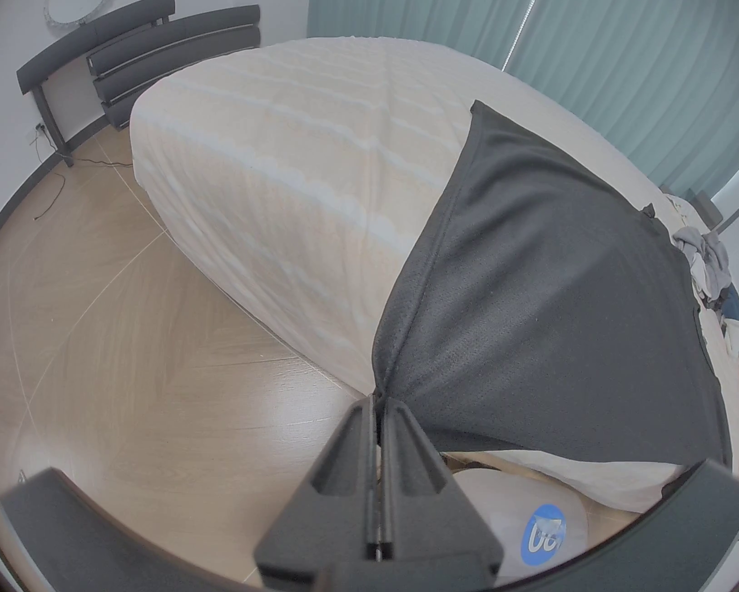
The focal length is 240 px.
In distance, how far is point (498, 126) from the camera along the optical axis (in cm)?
22.4

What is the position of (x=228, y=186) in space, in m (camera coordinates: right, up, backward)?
(-0.129, 0.098, -0.183)

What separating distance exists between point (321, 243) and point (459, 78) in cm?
57.4

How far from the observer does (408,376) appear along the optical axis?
0.118m

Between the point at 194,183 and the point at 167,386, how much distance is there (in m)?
0.477

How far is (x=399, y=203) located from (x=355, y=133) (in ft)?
0.317

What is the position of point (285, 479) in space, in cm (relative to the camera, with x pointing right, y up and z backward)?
(-17.3, -37.5, -40.1)

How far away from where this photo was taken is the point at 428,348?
4.85 inches

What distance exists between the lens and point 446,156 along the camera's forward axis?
204 mm

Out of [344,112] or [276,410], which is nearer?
[344,112]

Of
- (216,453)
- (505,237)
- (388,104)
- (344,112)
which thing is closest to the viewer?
(505,237)

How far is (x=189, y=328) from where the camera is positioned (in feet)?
1.595

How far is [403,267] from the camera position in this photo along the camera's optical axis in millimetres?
139

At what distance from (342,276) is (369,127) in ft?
0.512

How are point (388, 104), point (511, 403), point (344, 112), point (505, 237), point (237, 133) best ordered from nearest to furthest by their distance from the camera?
point (511, 403) < point (505, 237) < point (237, 133) < point (344, 112) < point (388, 104)

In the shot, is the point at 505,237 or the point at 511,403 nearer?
the point at 511,403

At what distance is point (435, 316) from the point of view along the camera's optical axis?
12.9cm

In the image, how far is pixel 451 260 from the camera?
0.143 m

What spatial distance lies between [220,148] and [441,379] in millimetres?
261

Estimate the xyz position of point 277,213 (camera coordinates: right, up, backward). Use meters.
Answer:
(-0.072, 0.064, -0.172)

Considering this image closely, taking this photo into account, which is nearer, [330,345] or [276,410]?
[330,345]

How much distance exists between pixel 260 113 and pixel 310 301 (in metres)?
0.204

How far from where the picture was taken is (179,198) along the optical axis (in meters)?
0.250
